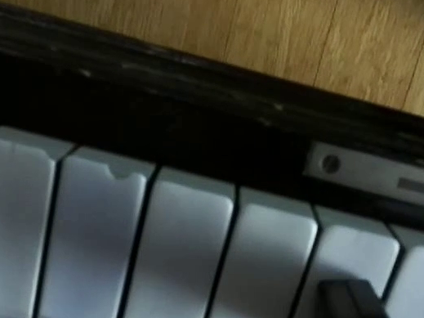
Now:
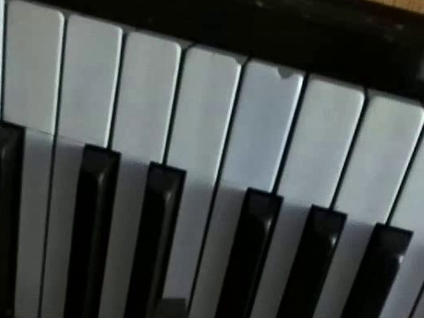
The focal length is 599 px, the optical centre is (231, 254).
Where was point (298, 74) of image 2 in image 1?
[140, 173]
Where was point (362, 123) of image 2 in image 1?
[232, 238]
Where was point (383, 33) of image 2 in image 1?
[257, 115]
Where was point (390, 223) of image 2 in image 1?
out of view
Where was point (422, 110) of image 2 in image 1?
[313, 220]
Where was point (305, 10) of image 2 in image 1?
[151, 82]
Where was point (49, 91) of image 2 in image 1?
out of view
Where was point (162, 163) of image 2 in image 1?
out of view
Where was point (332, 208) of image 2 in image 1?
out of view
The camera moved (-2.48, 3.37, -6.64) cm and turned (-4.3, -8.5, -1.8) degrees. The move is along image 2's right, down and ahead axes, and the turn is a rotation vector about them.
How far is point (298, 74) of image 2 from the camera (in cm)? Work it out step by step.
In image 1: (140, 173)
Lens distortion: small
With the camera's turn undone = (140, 173) rotated by (4.3, 8.5, 1.8) degrees = (232, 126)
Shift in x = 232 - 298 = -66 px
Pixels from centre = 232 - 231 = 1 px
Depth = (focal length * move right - pixels from centre * move ahead) / shift = (599 * (-2.48) - 1 * (-6.64)) / (-66) = (-1485.52 - (-6.64)) / (-66) = -1478.88 / (-66) = 22.4 cm
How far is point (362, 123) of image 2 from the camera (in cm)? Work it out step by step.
In image 1: (232, 238)
Lens distortion: small
With the camera's turn undone = (232, 238) rotated by (4.3, 8.5, 1.8) degrees = (323, 194)
Shift in y = 194 - 123 = 71 px
Pixels from centre = 194 - 254 = -60 px
Depth = (focal length * move down - pixels from centre * move ahead) / shift = (599 * 3.37 - (-60) * (-6.64)) / 71 = (2018.63 - 398.4) / 71 = 1620.23 / 71 = 22.8 cm
